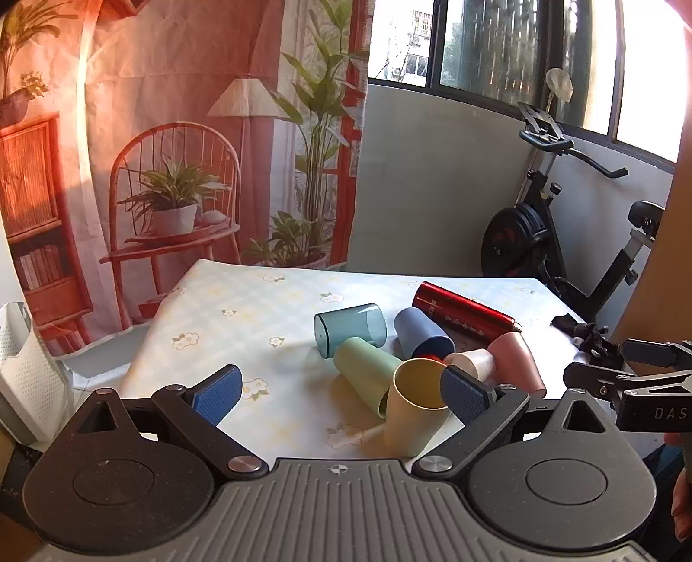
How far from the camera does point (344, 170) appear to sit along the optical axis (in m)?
1.186

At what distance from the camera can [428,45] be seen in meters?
1.273

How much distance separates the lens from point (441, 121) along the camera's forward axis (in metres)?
1.408

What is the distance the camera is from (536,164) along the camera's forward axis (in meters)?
1.448

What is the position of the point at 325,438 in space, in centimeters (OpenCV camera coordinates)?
(-1.8, 17.2, 35.3)

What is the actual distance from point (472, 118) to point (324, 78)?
886 mm

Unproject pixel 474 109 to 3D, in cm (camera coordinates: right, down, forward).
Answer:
(69.1, -94.2, 136.8)

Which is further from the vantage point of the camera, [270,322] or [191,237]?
[191,237]

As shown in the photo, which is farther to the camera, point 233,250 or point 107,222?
point 233,250

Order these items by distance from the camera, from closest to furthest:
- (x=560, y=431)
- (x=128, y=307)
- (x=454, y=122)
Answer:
(x=560, y=431)
(x=128, y=307)
(x=454, y=122)

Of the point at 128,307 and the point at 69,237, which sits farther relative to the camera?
the point at 128,307

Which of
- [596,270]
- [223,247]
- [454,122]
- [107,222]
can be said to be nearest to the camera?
[107,222]

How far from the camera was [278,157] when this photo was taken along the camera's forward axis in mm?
992

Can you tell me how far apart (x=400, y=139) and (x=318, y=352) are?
1325 millimetres

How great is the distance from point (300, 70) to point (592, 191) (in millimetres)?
1351

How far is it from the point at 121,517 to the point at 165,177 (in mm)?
939

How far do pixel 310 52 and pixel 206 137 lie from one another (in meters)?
0.449

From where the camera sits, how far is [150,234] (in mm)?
821

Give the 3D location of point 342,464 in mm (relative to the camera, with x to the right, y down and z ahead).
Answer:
(0, 36, 61)

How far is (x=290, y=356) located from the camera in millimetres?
471

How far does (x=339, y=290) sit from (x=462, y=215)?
4.261 feet

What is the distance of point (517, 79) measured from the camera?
4.776 feet

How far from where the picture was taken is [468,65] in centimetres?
135.8
